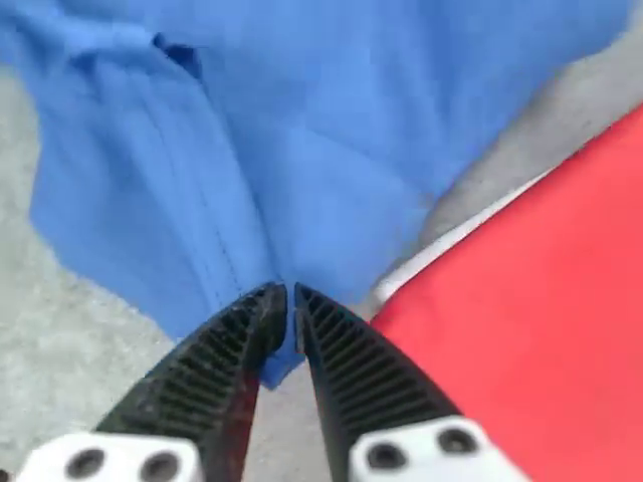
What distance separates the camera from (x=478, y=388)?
0.536 ft

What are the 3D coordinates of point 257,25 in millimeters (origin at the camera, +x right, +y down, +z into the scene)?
(-20, -70, 153)

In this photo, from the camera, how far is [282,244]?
16.2cm

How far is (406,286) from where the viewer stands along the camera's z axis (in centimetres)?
16.4

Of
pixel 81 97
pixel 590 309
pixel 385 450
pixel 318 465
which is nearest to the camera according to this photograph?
pixel 385 450

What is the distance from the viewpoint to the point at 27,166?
0.537ft

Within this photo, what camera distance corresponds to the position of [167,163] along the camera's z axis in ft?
0.502

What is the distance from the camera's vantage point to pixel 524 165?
18.0 centimetres

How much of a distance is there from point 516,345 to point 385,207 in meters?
0.069

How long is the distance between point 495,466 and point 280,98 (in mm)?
128

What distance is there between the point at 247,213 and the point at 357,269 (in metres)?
0.044

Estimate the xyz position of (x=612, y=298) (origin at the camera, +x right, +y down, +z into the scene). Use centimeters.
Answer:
(11.2, 2.4, 17.4)

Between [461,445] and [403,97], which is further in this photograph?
[403,97]

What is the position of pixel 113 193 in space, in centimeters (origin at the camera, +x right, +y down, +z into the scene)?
(-7.1, -1.5, 15.9)

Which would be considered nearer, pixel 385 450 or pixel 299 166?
pixel 385 450

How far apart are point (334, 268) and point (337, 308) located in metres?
0.044

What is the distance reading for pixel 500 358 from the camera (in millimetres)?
163

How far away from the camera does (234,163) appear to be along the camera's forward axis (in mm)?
154

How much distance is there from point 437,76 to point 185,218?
0.334 feet

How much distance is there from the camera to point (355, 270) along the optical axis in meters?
0.165

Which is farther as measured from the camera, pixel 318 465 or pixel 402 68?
pixel 318 465

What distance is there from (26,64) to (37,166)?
3.4 centimetres

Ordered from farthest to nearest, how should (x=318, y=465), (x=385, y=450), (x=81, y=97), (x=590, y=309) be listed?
(x=318, y=465), (x=590, y=309), (x=81, y=97), (x=385, y=450)
